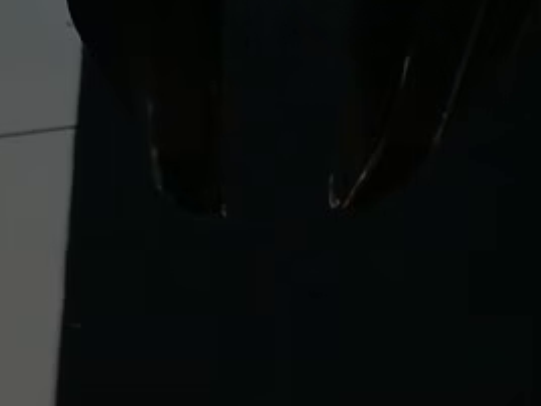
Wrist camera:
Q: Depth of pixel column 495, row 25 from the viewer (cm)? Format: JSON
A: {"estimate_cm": 7.4}
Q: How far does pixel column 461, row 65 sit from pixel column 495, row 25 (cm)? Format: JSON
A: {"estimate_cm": 0.5}
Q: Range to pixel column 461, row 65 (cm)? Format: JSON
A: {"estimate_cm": 7.7}
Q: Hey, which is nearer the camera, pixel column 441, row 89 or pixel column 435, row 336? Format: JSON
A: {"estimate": "pixel column 441, row 89"}
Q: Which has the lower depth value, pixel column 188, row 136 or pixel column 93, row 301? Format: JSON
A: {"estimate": "pixel column 188, row 136"}
